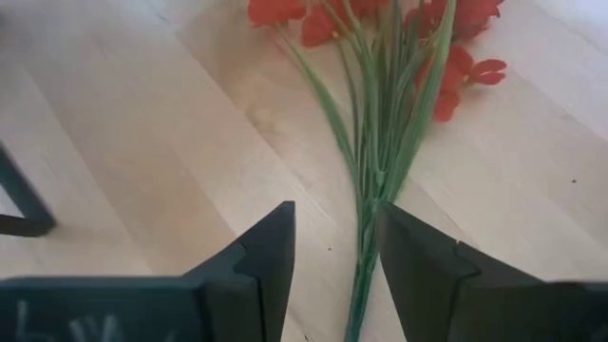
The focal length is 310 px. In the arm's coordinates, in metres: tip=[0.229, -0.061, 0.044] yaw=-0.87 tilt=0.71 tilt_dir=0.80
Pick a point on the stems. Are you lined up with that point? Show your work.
Stems: at (364, 275)
Going straight down, the gripper lands at: (332, 242)
Gap right in the picture: about 0.016 m
Gap up in the picture: about -0.018 m
Picture right, in the arm's axes = (cos(yaw), sin(yaw)) = (cos(-0.87), sin(-0.87)) = (0.645, -0.764)
Picture up, in the arm's axes = (-sin(yaw), cos(yaw)) = (0.764, 0.645)
Move = gap right * picture right + gap up * picture up = 0.016 * (0.645, -0.764) + (-0.018) * (0.764, 0.645) = (-0.003, -0.024) m
Target = tip + move = (0.229, -0.061) + (-0.003, -0.024) = (0.226, -0.085) m
Length of the move = sqrt((-0.003)^2 + (-0.024)^2) = 0.024 m
Lined up (within 0.02 m)? 0.024 >= 0.02, so no
